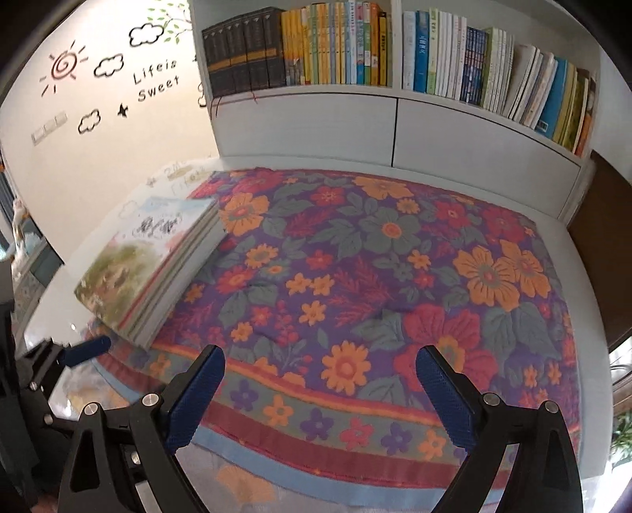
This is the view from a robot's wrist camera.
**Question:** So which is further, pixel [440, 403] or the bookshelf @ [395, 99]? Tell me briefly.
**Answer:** Of pixel [440, 403] and the bookshelf @ [395, 99], the one with the larger depth is the bookshelf @ [395, 99].

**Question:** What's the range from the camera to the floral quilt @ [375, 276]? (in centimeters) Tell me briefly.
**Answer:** Along the camera's viewing axis, the floral quilt @ [375, 276] is 27.7 cm out.

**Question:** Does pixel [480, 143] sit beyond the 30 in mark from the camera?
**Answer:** No.

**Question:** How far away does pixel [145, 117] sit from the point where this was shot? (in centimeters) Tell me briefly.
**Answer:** The range from the camera to pixel [145, 117] is 107.0 cm.

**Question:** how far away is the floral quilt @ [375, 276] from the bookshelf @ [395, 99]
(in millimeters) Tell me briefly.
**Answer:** The distance from the bookshelf @ [395, 99] to the floral quilt @ [375, 276] is 407 mm.

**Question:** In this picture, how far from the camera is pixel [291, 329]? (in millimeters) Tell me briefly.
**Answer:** The distance between the lens and pixel [291, 329] is 245 mm.

